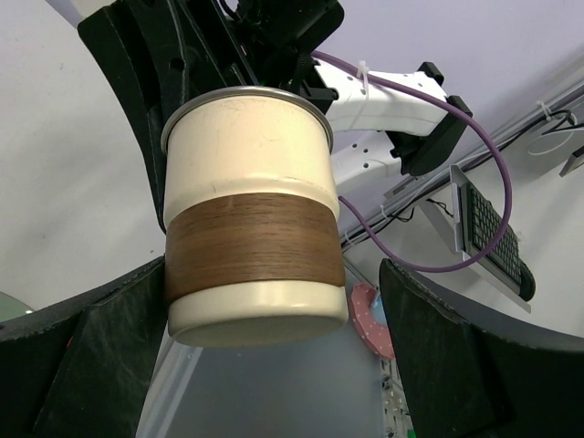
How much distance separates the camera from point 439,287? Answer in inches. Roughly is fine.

approximately 4 inches

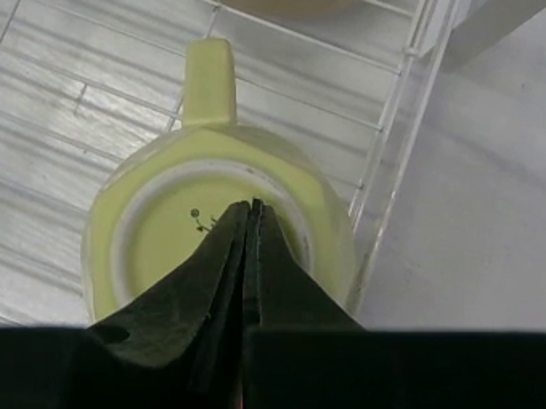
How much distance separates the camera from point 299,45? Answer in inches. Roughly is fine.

approximately 12 inches

